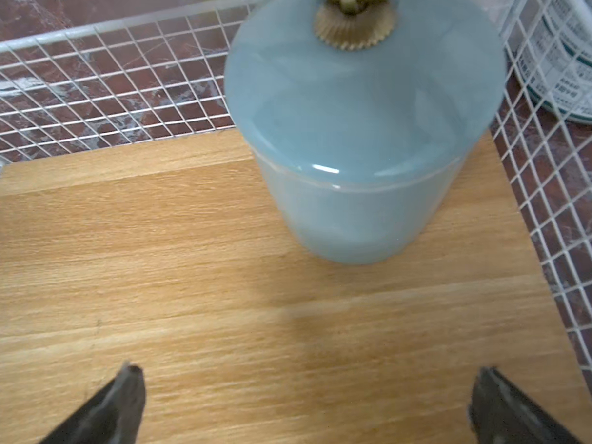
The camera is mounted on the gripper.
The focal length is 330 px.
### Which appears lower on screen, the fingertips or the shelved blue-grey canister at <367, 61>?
the fingertips

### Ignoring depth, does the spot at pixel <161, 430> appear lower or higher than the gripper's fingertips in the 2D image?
lower

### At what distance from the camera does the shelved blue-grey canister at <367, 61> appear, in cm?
9.0 centimetres

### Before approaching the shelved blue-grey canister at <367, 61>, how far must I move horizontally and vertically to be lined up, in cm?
1.6 centimetres right / 7.8 centimetres up

